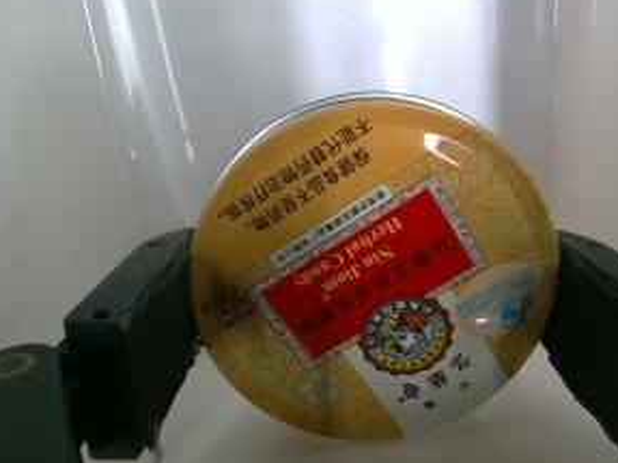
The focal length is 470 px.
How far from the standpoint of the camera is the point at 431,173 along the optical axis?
7.9 cm

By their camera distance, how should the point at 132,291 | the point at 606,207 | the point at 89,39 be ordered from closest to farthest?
the point at 132,291
the point at 89,39
the point at 606,207

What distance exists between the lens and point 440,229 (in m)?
0.082

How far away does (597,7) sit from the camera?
0.150 metres

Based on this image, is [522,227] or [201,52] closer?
[522,227]

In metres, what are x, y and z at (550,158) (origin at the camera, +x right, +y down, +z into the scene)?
(0.087, -0.026, 0.164)

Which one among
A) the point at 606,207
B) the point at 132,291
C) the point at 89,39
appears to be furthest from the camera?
the point at 606,207

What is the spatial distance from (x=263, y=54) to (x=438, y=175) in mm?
93

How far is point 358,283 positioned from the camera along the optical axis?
0.085m

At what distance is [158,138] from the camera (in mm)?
157

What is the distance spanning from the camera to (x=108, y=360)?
68 mm

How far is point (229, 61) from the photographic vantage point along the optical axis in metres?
0.151

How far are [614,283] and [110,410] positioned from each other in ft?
0.268

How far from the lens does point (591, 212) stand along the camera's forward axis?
6.71 inches

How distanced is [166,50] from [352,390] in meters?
0.118

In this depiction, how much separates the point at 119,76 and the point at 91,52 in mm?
10

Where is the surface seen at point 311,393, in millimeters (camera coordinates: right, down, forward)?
(1, 32, 92)

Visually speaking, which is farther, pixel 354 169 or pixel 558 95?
pixel 558 95

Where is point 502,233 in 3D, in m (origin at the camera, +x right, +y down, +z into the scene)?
(0.035, 0.000, 0.082)

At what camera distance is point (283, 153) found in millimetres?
80

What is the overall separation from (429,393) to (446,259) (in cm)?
2.8

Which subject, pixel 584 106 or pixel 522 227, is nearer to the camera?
pixel 522 227

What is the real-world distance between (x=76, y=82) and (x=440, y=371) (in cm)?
13.8
